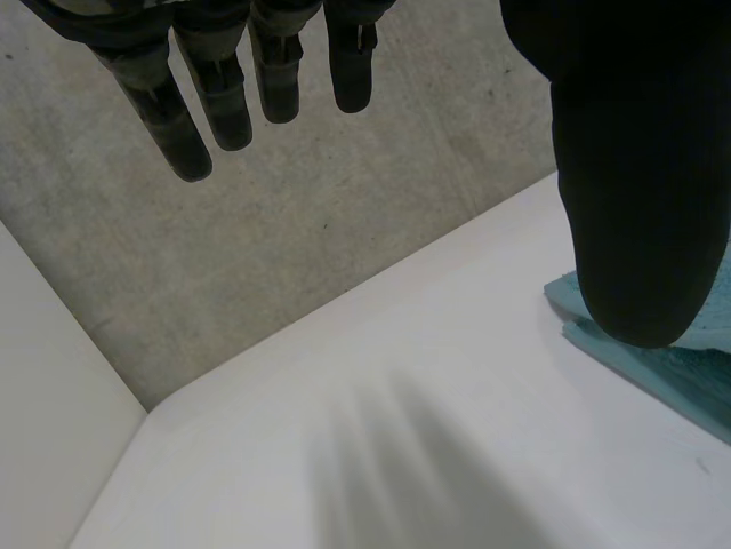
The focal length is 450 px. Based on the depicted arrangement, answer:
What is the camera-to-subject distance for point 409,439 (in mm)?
284

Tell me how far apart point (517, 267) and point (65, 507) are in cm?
48.6

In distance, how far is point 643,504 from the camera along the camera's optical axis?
178 millimetres

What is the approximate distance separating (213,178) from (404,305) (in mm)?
318

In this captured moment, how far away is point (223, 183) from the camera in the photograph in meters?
0.611

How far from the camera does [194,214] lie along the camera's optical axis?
2.008 feet

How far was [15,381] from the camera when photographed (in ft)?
1.466

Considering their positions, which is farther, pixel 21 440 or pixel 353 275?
pixel 353 275

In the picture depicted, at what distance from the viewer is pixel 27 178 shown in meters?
0.567

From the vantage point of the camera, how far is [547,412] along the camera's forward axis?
0.812 ft

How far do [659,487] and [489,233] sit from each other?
0.424 meters

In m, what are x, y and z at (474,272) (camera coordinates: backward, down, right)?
(-0.489, -0.006, 0.118)

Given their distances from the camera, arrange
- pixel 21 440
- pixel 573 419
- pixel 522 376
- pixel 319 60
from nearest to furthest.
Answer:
pixel 573 419 < pixel 522 376 < pixel 21 440 < pixel 319 60

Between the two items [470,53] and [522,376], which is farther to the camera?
[470,53]

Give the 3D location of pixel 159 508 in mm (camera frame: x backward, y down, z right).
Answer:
(-368, 190, -171)

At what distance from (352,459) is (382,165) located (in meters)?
0.451

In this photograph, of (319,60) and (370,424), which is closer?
(370,424)

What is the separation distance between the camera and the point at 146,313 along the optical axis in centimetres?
62.5

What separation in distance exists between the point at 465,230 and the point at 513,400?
1.345 ft

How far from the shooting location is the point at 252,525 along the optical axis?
0.285 m

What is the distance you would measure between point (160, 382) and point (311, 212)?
32.9 cm

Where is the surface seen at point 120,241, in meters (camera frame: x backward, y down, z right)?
(-0.601, -0.049, -0.332)

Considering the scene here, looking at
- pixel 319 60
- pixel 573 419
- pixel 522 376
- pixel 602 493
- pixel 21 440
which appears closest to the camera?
pixel 602 493
